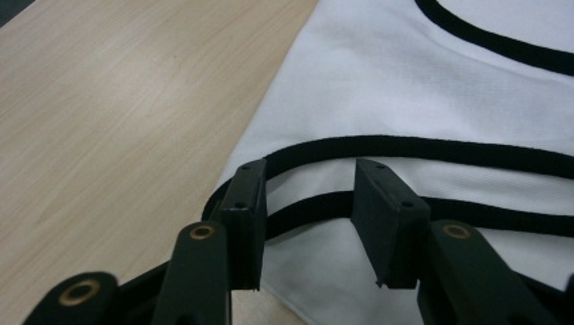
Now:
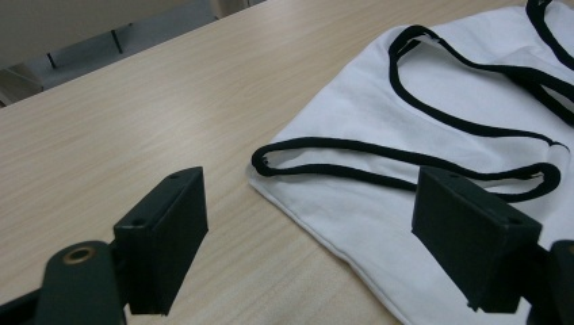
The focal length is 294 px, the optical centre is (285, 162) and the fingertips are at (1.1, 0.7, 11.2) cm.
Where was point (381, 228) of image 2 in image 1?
out of view
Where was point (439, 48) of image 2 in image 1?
out of view
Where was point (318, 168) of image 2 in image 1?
[323, 208]
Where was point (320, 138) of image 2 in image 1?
[314, 144]
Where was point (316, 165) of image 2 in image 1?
[317, 201]
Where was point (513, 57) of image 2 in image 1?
out of view
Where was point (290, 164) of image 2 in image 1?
[275, 205]
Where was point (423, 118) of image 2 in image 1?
[492, 64]
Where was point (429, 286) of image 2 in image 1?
out of view
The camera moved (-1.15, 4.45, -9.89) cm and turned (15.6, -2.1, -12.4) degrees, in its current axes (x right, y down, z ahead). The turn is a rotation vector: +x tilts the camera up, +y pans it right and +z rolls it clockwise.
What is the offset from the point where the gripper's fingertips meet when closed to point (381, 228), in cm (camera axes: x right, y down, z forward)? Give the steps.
Match in image 1: out of view, so can't triangulate
Depth ≈ 16.6 cm
Right of the camera = (x - centre x) · depth / focal length = (381 - 285) · 16.6 / 294 = 5.4 cm
Down from the camera = (y - centre y) · depth / focal length = (228 - 162) · 16.6 / 294 = 3.7 cm
Offset = (right, down, depth) - fingertips = (5.4, 3.7, 16.6) - (1.1, 0.7, 11.2) = (4.3, 3.0, 5.4) cm
Between the fingers? no
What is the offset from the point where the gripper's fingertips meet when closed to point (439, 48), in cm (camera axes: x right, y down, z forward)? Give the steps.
Match in image 1: out of view, so can't triangulate
Depth ≈ 25.1 cm
Right of the camera ≈ 13.3 cm
Down from the camera ≈ -9.8 cm
Offset = (right, down, depth) - fingertips = (13.3, -9.8, 25.1) - (1.1, 0.7, 11.2) = (12.2, -10.5, 13.9) cm
Between the fingers? no
